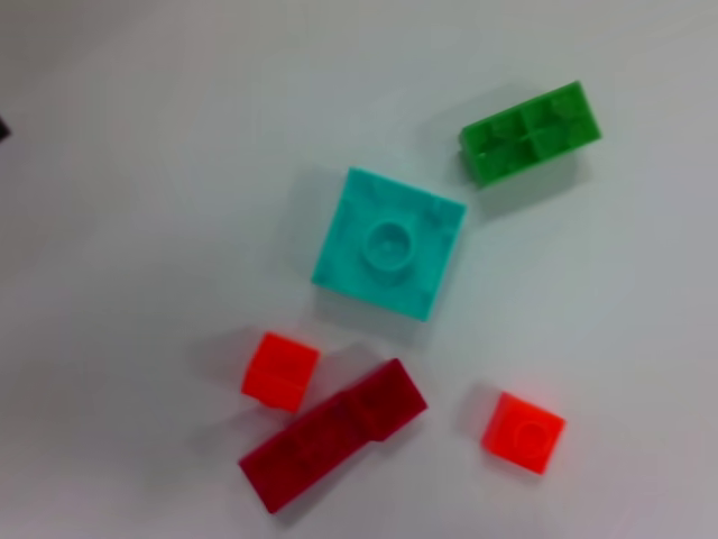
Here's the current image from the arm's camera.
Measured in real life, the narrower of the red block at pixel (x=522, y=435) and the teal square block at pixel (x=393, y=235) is the red block.
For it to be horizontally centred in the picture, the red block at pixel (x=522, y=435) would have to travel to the left.
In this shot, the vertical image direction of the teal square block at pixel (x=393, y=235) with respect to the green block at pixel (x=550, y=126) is down.
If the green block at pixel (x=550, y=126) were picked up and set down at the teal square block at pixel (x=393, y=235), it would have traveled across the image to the left.
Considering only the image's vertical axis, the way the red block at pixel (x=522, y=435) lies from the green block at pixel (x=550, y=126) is down.
